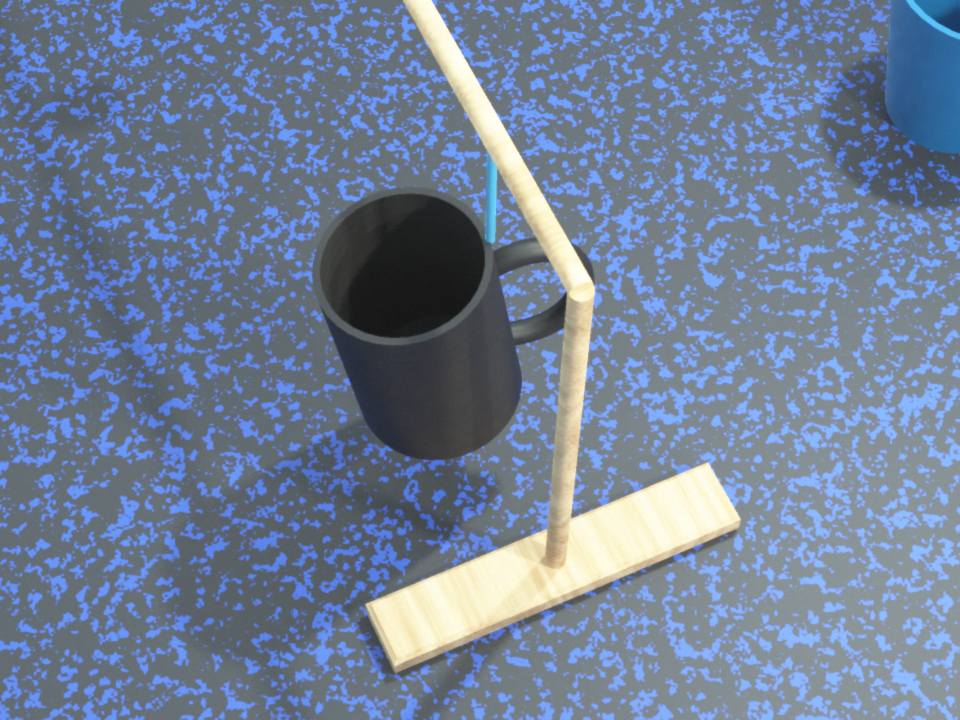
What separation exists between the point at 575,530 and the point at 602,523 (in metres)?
0.01

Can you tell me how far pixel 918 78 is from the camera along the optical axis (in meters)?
0.97

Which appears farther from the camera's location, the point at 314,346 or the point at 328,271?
the point at 314,346

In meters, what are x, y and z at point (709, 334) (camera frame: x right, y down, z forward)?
(0.103, -0.011, 0.964)

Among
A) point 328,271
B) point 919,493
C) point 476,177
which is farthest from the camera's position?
point 476,177

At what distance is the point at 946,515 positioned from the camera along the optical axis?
0.92 metres

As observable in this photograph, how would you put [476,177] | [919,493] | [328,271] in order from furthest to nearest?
[476,177] → [919,493] → [328,271]

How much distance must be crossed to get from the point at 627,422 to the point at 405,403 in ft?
0.49

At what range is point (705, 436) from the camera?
3.077ft

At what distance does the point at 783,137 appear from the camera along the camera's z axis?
1020 millimetres

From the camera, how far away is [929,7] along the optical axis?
3.329 ft

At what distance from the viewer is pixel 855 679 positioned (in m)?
0.88

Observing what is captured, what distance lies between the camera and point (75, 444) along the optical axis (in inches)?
36.73

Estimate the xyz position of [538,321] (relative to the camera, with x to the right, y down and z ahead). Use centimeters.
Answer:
(2.4, -1.5, 86.1)

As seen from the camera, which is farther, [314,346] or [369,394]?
[314,346]

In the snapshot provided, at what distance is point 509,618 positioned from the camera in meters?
0.88

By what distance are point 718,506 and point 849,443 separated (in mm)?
72

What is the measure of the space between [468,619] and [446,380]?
0.395 ft

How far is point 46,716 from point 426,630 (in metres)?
0.16

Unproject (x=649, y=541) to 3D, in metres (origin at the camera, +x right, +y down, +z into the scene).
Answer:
(0.071, 0.076, 0.899)

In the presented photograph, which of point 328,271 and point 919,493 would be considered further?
point 919,493

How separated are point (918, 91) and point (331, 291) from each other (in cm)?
31.8

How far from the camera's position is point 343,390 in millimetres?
948
